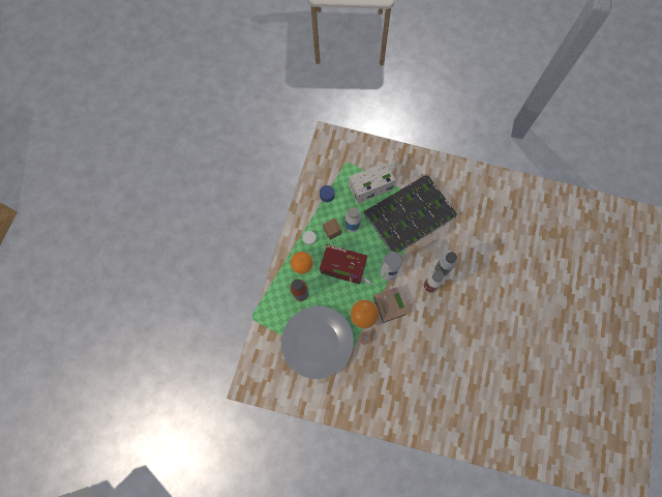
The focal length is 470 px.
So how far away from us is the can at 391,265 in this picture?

The distance from the camera to the can at 391,265 is 1.29m.

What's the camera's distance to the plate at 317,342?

The plate at 317,342 lies at roughly 1.36m from the camera.

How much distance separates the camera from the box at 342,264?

The scene depth at the box at 342,264 is 1.37m.

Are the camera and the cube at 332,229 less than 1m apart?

no

